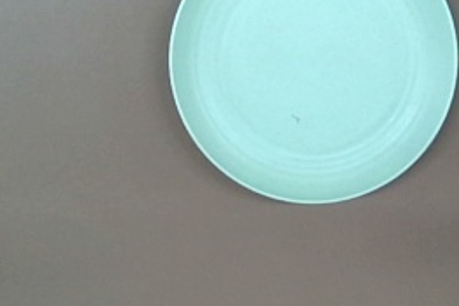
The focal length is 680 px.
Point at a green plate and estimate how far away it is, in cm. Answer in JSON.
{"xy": [315, 35], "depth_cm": 54.3}
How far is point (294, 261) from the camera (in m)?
0.58
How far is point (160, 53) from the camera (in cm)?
55.6
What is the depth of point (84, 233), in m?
0.58
